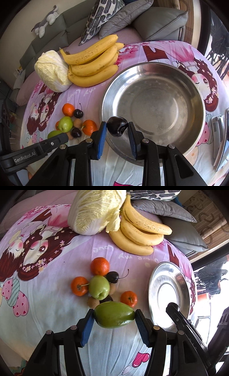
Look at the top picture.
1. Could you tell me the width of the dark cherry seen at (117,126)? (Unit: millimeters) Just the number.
26
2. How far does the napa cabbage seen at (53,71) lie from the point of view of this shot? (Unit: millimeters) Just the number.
196
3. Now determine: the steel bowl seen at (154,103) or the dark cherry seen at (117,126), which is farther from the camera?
steel bowl
